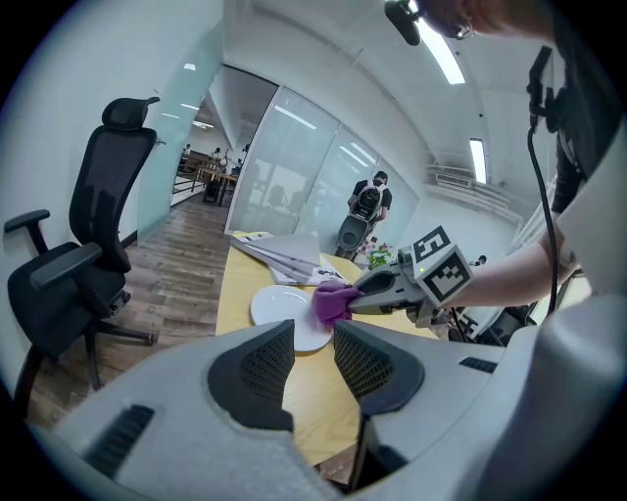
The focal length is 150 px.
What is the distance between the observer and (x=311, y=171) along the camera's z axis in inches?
86.85

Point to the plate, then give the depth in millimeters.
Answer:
[274, 305], 261 millimeters

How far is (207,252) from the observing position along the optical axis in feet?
4.830

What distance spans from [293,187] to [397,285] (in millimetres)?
2289

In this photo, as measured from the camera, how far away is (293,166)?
206.8cm

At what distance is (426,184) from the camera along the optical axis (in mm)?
3390

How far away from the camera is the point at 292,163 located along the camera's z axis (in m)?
2.041

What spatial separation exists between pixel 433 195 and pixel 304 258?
4962mm

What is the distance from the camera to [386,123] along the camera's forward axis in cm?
224.0

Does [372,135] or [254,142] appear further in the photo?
[372,135]

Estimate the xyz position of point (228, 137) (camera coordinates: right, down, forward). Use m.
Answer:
(-2.211, -2.891, 3.026)

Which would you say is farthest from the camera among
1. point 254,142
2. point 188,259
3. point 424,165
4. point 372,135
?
point 424,165

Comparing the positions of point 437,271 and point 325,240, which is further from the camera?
point 325,240

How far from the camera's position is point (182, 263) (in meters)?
1.144

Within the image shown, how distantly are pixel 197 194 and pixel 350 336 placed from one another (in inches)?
178.24

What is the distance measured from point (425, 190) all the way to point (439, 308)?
4.995 meters

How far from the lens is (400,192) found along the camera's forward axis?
3203 mm

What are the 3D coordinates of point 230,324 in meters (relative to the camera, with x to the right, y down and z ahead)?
(-0.122, 0.113, 0.189)
